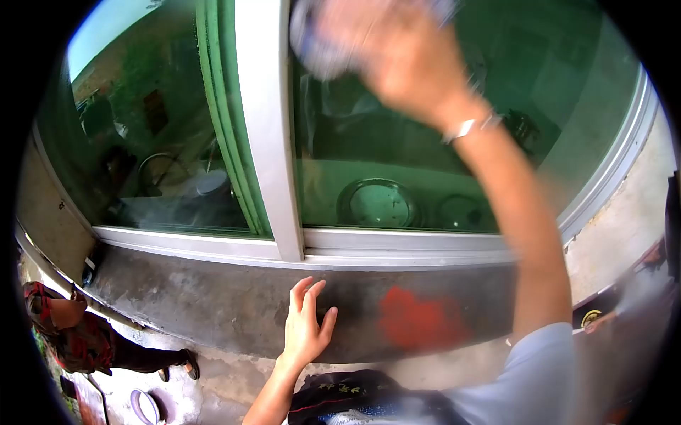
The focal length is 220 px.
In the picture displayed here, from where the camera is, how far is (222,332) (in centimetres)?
34.4

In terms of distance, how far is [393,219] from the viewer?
2.530 ft

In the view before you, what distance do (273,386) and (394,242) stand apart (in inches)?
14.15

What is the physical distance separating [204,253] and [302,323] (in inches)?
10.71

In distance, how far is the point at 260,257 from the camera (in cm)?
39.8

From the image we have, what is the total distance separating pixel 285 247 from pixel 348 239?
0.125m

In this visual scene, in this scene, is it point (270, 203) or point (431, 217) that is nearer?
point (270, 203)

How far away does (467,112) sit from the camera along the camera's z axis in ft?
0.511

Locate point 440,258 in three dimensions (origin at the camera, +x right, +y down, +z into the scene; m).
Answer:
(0.201, 0.072, 0.454)

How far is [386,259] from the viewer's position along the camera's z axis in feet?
1.453

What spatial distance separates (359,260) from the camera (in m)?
0.440

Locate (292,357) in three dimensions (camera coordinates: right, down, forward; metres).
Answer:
(-0.090, 0.206, 0.291)

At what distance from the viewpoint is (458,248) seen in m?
0.450

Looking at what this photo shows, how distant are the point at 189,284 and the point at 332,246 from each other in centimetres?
34.4

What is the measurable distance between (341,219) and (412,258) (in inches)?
13.90

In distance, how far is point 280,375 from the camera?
0.277 metres

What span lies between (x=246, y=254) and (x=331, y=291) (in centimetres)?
18.7

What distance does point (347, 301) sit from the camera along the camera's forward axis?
1.377ft

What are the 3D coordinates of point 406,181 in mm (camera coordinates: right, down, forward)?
(250, -197, 926)
